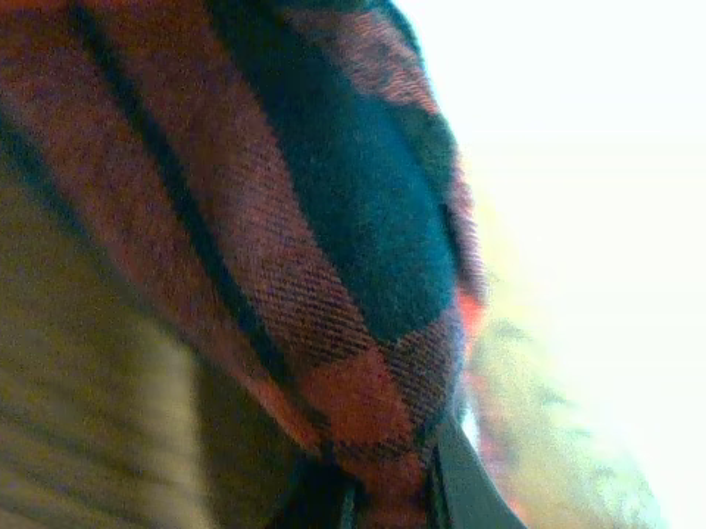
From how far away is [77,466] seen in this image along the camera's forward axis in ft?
0.558

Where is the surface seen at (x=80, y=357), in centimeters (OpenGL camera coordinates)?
(-9.6, -3.3, -17.3)

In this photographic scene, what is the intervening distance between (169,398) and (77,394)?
0.113 ft

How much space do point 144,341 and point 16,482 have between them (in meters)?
0.058

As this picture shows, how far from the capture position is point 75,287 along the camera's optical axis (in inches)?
6.85

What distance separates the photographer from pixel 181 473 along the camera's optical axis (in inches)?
7.76

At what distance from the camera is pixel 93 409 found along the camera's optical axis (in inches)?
6.90

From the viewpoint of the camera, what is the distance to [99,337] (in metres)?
0.179

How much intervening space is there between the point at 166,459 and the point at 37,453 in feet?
0.151

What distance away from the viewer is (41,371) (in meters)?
0.164

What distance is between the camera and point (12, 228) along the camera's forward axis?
6.36 inches

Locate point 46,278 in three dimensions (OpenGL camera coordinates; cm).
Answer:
(-10.4, -0.5, -16.7)

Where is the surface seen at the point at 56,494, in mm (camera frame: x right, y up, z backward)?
(-100, -78, -165)

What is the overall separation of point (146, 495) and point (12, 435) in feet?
0.176

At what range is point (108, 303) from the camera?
18.1 cm

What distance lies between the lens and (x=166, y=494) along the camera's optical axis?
192 mm
